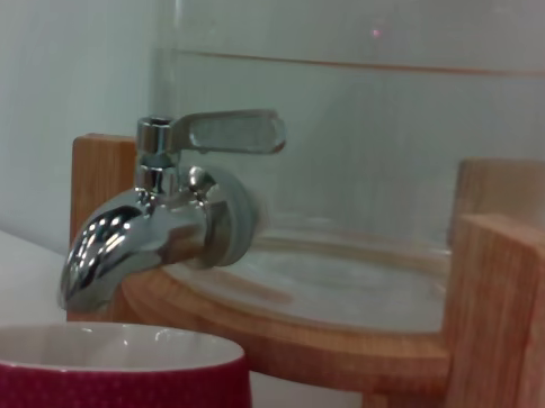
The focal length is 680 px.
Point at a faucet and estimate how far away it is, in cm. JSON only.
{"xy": [195, 216], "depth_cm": 20.6}
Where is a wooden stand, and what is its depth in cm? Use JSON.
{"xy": [490, 357], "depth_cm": 18.7}
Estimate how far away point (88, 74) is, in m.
0.531
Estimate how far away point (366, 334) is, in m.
0.210
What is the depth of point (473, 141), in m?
0.219
